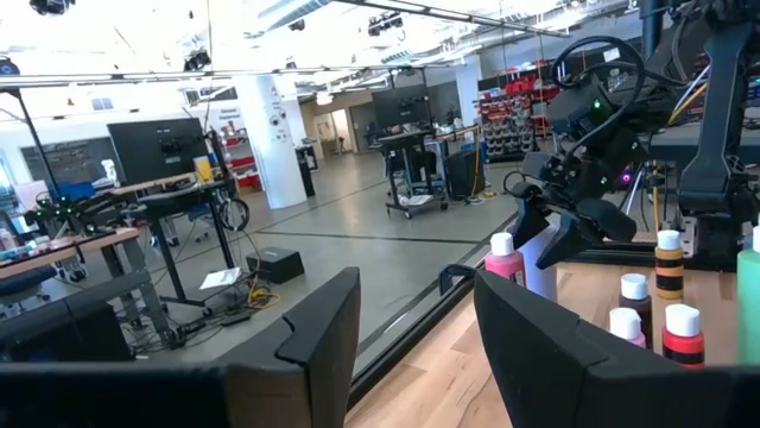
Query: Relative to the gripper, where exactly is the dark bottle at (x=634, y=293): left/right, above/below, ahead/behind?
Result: 27.2 cm right, then 17.1 cm down, then 28.0 cm forward
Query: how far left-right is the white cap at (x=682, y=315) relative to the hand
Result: 28.1 cm right
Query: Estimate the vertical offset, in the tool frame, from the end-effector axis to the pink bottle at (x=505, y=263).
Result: 16.7 cm down
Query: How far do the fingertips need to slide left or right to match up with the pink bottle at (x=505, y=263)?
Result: 14.4 cm right
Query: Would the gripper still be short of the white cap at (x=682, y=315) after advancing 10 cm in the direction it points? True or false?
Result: true
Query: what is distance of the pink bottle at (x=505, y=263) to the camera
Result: about 49.1 cm
